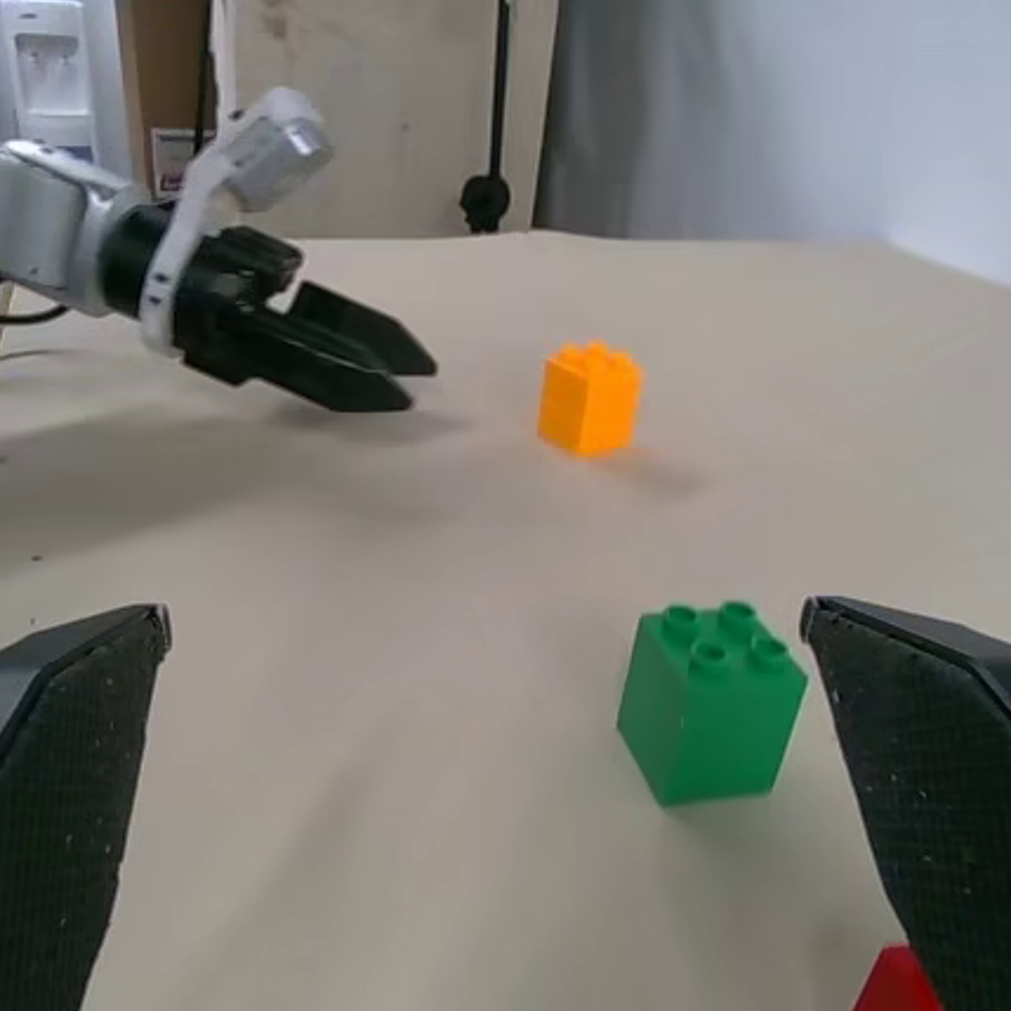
width across the green cube: 47 millimeters
depth at the green cube: 214 millimeters
